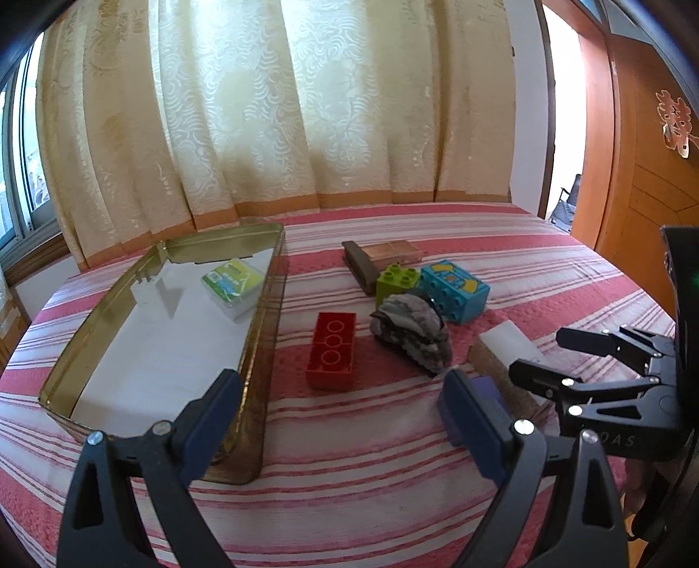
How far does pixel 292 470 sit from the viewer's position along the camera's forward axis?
13.2 centimetres

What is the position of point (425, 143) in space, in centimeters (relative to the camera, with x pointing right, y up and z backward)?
(17.1, 31.7, -45.8)

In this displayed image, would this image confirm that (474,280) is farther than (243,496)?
Yes

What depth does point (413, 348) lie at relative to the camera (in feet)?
0.593

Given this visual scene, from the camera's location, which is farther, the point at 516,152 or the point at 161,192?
the point at 516,152

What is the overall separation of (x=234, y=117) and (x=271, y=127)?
0.082 metres

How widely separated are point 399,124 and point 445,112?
0.353ft

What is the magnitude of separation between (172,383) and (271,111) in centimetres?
41.6

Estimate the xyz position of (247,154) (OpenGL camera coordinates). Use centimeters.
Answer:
(-16.9, 26.0, -40.8)

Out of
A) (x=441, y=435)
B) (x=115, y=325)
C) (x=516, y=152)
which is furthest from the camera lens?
(x=516, y=152)

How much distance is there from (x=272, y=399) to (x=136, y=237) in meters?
0.478

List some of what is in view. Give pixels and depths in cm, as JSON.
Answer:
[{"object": "curtains", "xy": [280, 105], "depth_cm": 34.6}]

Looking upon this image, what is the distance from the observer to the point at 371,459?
138mm

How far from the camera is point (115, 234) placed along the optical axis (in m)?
0.388

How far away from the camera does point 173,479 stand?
45 mm

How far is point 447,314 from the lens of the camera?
0.778 feet

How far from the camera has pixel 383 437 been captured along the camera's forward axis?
0.491 feet

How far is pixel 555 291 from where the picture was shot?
264 mm
